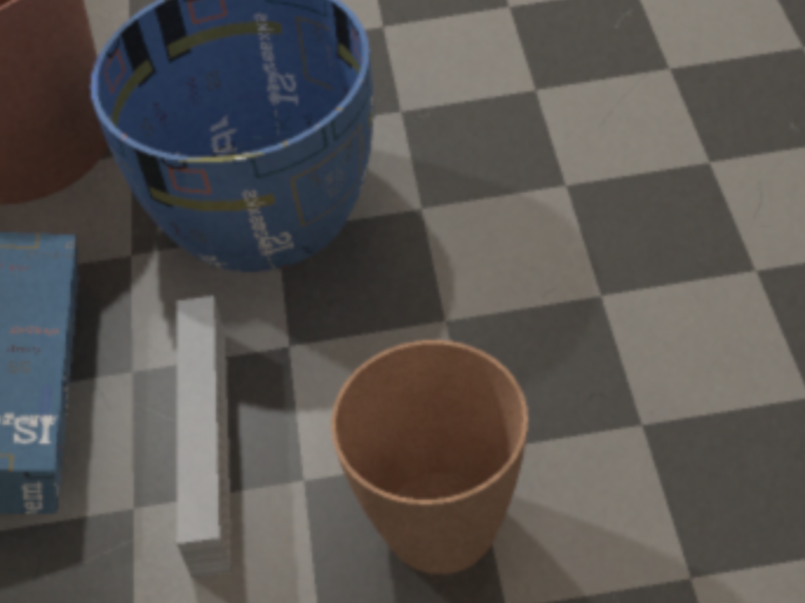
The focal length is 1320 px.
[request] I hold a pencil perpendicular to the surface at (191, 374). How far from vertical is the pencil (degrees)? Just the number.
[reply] 0
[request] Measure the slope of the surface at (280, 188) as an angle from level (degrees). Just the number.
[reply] 87
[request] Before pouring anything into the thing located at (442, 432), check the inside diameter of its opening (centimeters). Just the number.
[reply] 5.6
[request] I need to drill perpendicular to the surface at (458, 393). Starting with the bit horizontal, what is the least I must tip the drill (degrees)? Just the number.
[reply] 9
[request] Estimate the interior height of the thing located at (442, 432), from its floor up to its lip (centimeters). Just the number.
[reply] 5.9
